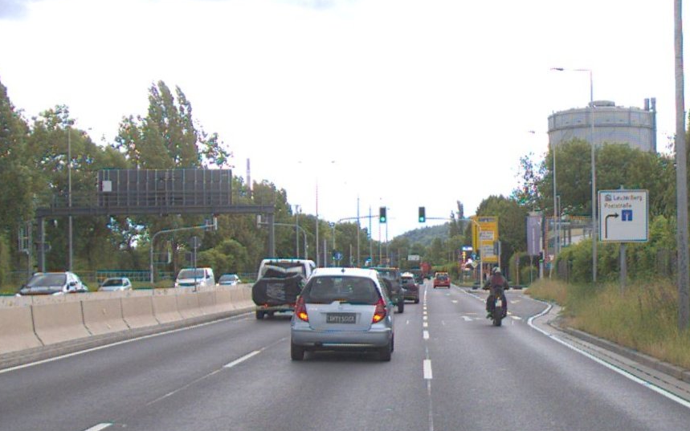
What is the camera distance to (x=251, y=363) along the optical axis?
73.2ft

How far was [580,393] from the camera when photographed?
16656mm

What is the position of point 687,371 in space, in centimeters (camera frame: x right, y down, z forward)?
(506, 219, 1874)

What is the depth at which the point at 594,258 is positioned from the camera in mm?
65357

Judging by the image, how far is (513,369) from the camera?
2101cm

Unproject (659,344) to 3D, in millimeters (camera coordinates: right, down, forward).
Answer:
(5450, 2143, 22049)

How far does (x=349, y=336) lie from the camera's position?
21.8 meters

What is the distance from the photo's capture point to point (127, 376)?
1942 cm

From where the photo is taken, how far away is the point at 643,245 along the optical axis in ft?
181

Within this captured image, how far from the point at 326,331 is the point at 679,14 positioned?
8.11m

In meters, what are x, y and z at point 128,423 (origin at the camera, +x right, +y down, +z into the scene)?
(-2.18, 2.03, 13.53)

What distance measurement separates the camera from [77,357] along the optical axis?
2333 centimetres

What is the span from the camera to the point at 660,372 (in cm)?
2028

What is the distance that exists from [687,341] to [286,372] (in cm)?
686
